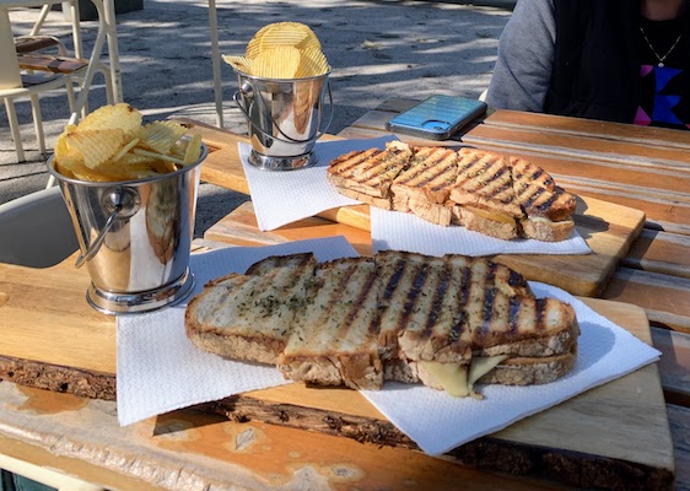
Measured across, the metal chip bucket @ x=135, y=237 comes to 4 in.
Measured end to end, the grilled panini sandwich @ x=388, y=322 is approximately 11 in.
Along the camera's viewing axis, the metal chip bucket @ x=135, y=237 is 33 in out.
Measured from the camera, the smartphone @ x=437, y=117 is 52 in away.
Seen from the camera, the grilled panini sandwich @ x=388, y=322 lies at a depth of 31 in.
